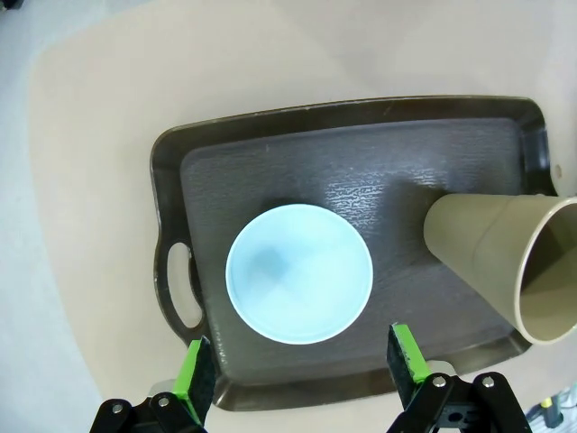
1. Tell me the distance between the camera and the cup. (Unit: centimeters) No need to be exact. Leave out the unit.
16
2. open gripper how much for the bowl? (Unit: centimeters) No need to be exact. Leave out the unit.
11
3. For the log: distance between the bowl at [299, 273] and the cup at [497, 262]? (Unit: centimeters) No need to be exact. Leave out the unit.
17
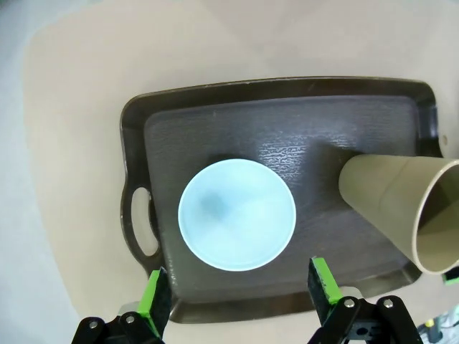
4. Tell me the distance between the camera and the tan cup. (Unit: centimeters) No need to be exact. Leave out the unit.
15
5. For the log: distance between the bowl at [237, 215] and the tan cup at [401, 207]? (Unit: centimeters) No need to be exact. Leave out the unit.
17
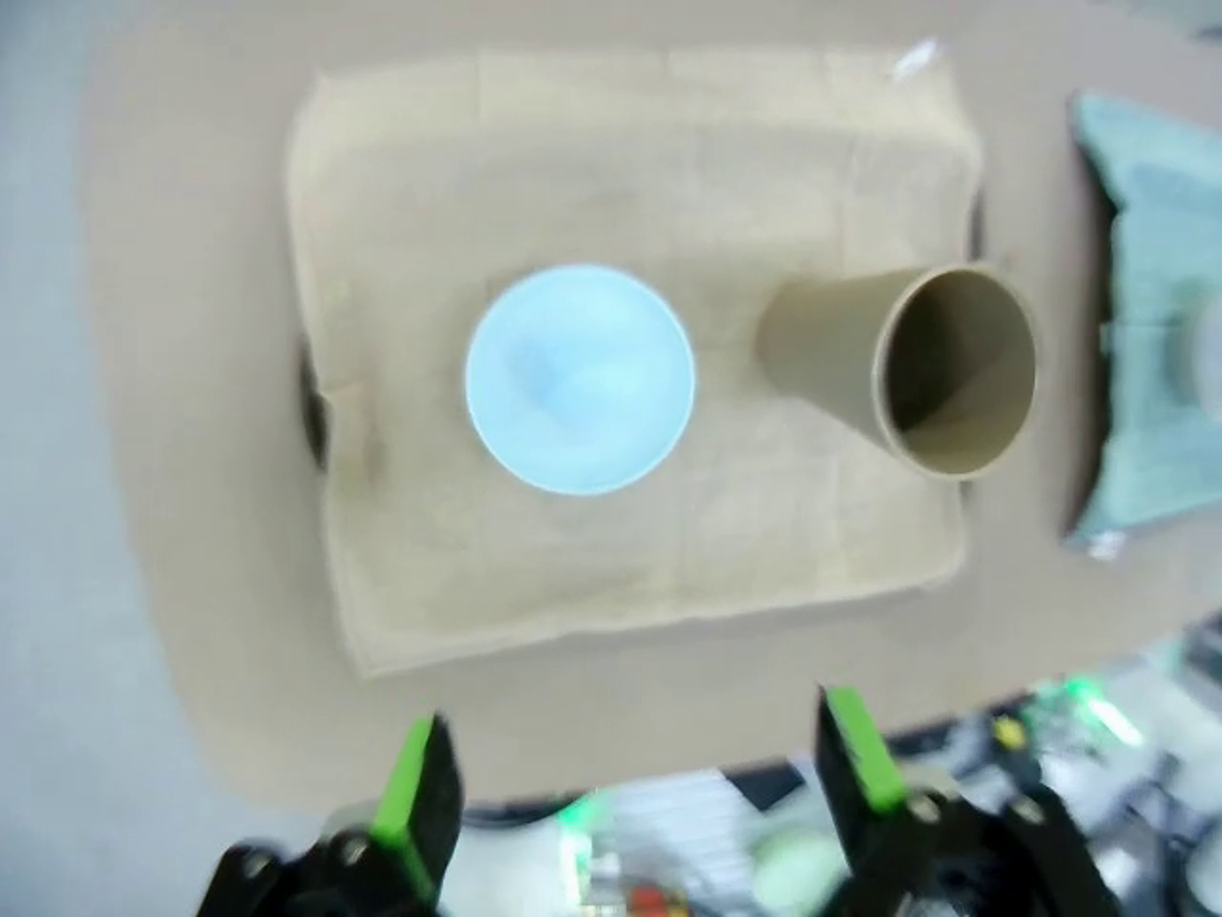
6. Tell me the distance between the camera and the blue bowl. (Unit: centimeters) No need to be exact. Leave out the unit.
36
